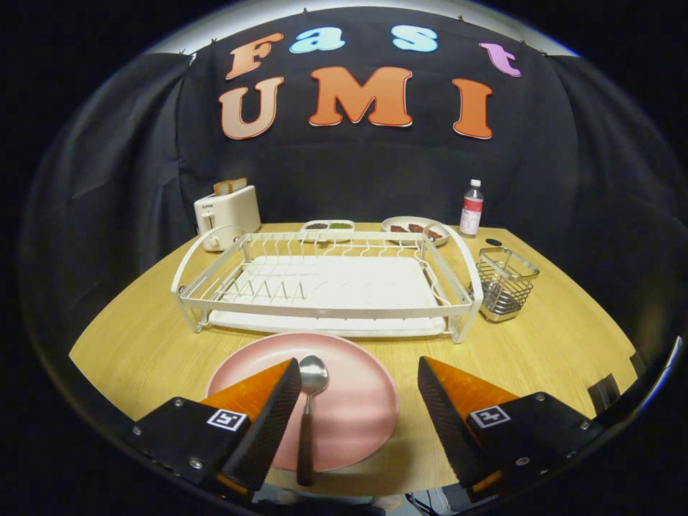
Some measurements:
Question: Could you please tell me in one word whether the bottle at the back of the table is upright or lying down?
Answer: Upright

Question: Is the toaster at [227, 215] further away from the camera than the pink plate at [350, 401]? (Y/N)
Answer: Y

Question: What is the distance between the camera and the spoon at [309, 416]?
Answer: ~17.9 cm

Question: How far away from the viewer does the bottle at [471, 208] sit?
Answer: ~58.8 cm

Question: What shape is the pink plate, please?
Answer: It is round.

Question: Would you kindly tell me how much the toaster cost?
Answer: I'm sorry, but the photo can't tell me what the toaster cost.

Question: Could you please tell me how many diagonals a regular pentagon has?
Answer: A regular pentagon has five diagonals.

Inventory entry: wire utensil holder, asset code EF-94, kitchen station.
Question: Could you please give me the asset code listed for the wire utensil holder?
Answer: The code is EF-94.

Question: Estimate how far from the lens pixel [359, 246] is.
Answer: ~55.5 cm

